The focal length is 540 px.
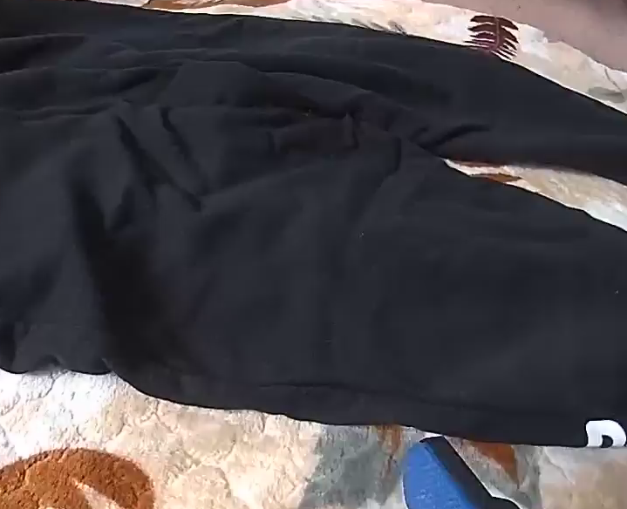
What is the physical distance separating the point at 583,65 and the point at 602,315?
450 mm

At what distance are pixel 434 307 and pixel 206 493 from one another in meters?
0.146

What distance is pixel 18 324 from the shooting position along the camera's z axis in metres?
0.209

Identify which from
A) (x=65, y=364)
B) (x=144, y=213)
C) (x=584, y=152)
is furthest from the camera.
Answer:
(x=584, y=152)

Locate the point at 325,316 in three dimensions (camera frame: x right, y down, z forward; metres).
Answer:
(0.006, 0.029, 0.255)

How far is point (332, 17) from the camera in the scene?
54.2 cm

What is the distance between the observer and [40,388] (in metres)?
0.202

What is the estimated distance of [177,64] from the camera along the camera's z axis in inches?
14.23

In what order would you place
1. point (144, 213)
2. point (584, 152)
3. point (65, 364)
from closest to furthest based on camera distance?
point (65, 364)
point (144, 213)
point (584, 152)

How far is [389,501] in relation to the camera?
199mm

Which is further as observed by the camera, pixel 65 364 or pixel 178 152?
pixel 178 152

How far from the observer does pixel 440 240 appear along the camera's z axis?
304 mm

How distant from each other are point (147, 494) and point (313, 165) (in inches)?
8.44

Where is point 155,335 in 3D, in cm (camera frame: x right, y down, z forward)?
(-6.8, 3.6, 22.7)

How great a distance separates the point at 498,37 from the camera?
58.5 cm

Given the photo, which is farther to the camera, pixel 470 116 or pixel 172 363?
pixel 470 116

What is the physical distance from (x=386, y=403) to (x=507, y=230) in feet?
0.505

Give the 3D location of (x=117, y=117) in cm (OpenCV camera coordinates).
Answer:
(-12.1, -8.9, 32.0)

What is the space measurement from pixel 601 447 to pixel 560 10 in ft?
1.911

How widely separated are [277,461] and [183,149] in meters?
0.195

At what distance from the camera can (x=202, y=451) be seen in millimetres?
199

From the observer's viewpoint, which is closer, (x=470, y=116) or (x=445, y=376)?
(x=445, y=376)

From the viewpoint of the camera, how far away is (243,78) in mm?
354
